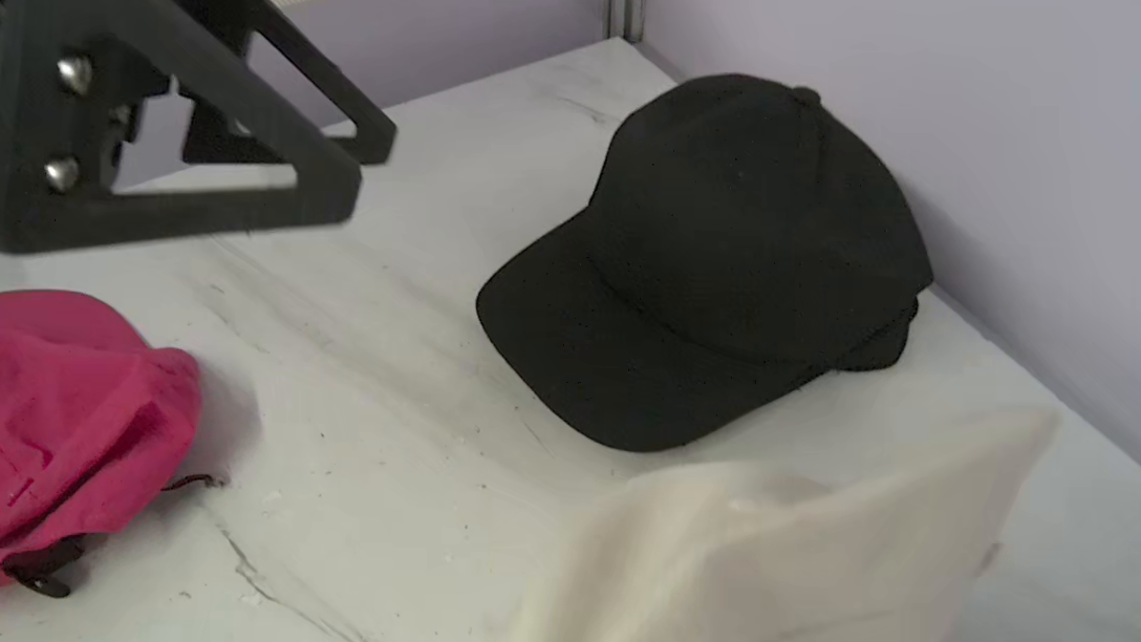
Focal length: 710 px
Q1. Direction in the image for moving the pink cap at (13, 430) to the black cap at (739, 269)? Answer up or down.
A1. up

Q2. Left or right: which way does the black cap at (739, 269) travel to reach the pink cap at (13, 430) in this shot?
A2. left

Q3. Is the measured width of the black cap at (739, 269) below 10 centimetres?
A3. No.

